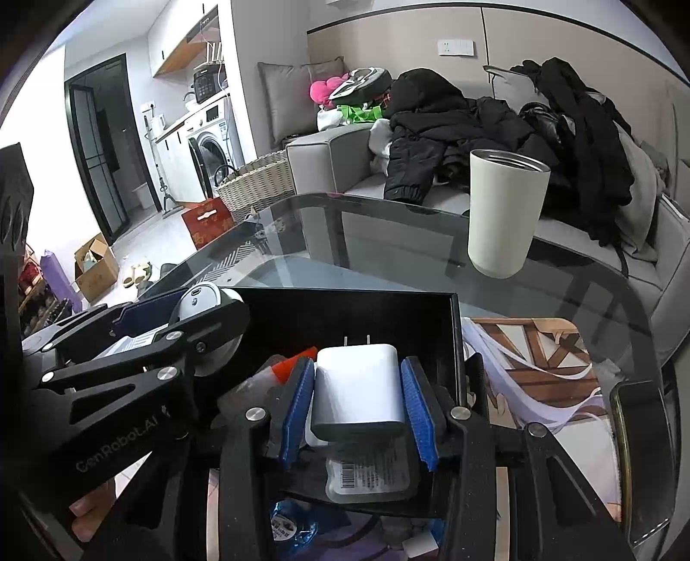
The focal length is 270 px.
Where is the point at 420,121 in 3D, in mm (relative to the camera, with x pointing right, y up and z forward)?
(212, 600, 730)

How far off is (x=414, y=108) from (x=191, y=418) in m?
1.033

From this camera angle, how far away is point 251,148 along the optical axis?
1.143m

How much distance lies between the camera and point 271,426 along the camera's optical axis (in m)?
0.072

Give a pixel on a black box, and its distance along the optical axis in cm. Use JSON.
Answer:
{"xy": [431, 311], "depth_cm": 15.2}

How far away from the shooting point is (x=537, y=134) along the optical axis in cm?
47.0

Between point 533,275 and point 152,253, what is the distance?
2194mm

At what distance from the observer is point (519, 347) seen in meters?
0.192

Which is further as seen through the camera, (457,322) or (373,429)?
(457,322)

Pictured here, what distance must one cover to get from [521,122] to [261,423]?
84.2cm

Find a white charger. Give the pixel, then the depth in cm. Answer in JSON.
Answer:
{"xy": [358, 389], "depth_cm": 11.1}

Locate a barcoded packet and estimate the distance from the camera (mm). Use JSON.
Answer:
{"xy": [367, 475], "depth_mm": 121}

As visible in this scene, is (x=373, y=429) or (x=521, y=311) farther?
(x=521, y=311)

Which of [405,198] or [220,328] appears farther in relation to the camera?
[405,198]

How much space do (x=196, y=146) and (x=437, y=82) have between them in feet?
4.374

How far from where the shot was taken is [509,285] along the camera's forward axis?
0.256 m

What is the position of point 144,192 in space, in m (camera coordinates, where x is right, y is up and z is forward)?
(-2.537, 1.276, 2.192)

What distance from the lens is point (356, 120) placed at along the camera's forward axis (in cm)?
92.9

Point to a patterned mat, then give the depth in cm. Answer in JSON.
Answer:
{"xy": [539, 345], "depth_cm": 18.9}

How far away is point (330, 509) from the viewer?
0.400ft

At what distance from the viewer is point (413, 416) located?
0.092 m
